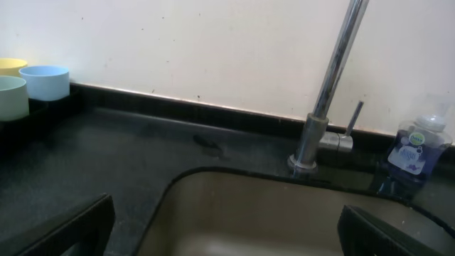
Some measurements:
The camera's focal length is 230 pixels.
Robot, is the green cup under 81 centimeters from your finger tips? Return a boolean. true
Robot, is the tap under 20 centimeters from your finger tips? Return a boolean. false
